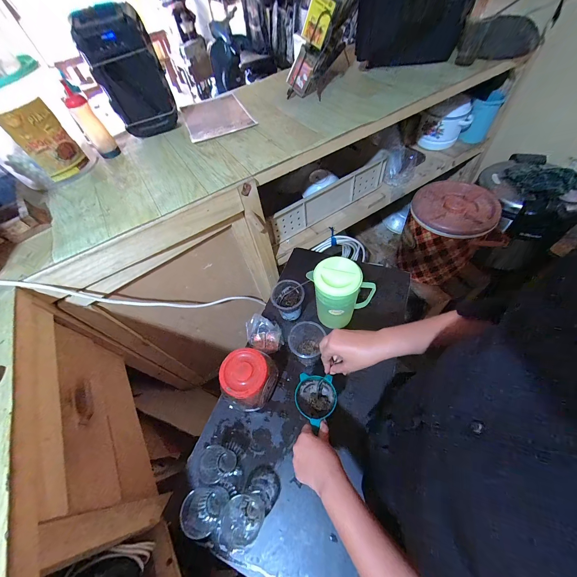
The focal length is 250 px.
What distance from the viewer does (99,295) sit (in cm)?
65.0

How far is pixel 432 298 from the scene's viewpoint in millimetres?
1032

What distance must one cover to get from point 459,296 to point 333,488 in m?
1.013

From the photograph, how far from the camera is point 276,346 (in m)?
0.692

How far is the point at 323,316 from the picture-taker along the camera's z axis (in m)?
0.653

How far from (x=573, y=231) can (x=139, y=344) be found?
144.1cm

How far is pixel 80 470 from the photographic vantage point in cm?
45.2

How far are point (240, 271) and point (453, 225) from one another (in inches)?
29.08

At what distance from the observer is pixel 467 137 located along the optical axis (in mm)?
1124

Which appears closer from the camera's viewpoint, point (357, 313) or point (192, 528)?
point (192, 528)

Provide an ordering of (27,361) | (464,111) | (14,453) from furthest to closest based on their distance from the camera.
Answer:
(464,111), (27,361), (14,453)

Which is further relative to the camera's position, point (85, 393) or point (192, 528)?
point (85, 393)

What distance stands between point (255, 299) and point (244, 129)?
1.980ft

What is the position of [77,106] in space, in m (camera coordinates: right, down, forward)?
(-0.593, -0.511, 0.709)

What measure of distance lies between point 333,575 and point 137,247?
2.604 feet

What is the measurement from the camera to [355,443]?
1.858ft

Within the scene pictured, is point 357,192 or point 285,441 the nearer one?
point 285,441

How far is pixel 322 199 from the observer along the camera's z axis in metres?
0.926

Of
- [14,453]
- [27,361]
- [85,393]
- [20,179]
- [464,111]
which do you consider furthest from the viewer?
[464,111]

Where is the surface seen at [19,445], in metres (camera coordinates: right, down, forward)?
(-0.400, 0.234, 0.375)

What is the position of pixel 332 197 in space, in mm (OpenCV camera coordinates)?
(165, -343, 949)

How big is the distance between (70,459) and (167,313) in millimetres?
464

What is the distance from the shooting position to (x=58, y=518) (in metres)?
0.368
